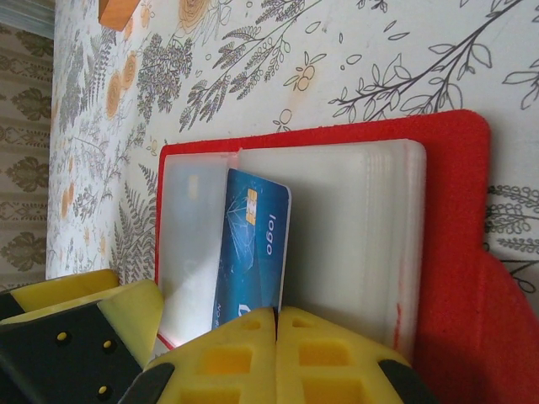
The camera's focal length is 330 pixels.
Q1. Along the approach vector, what's the offset from the TCP to the teal-blue credit card?
A1. Approximately 0.022 m

Q2. How far off is the red cover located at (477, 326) from the hand's fingertips?
A2. Approximately 0.050 m

Q3. How much left-right adjustment before the fingers are lined up with the teal-blue credit card?
A3. Left 0.006 m

Q4. To center the gripper's aim on the teal-blue credit card, which vertical direction in the camera picture?
A4. Up

